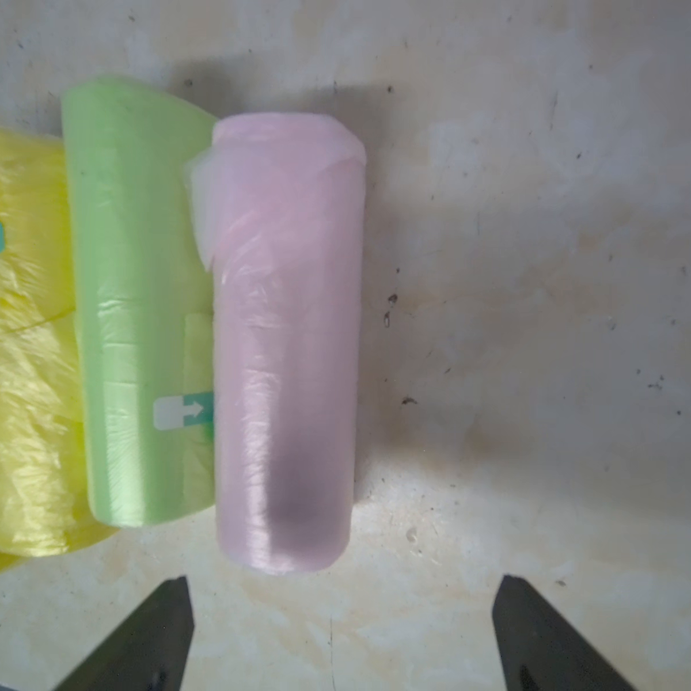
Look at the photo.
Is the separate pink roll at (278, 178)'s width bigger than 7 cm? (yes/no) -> No
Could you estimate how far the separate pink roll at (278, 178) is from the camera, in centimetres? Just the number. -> 10.9
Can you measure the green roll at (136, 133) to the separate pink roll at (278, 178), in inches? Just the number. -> 1.7
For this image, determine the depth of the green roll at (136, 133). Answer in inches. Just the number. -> 4.3
